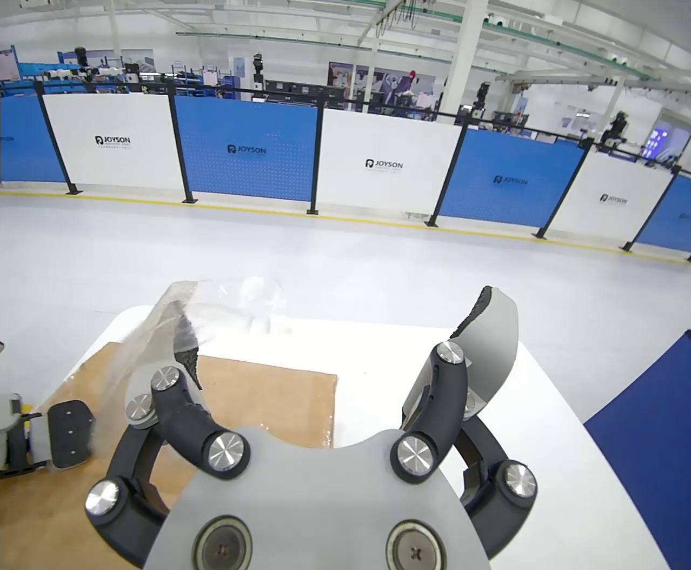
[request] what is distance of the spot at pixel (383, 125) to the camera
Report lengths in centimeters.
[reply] 258
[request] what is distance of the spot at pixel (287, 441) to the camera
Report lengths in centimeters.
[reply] 27
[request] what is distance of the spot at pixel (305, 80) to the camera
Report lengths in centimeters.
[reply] 465
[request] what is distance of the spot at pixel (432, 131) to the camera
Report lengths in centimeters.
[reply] 261
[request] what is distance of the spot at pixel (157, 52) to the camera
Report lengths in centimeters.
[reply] 383
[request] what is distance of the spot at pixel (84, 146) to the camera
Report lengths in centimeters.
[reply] 248
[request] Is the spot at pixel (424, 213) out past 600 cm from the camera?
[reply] no
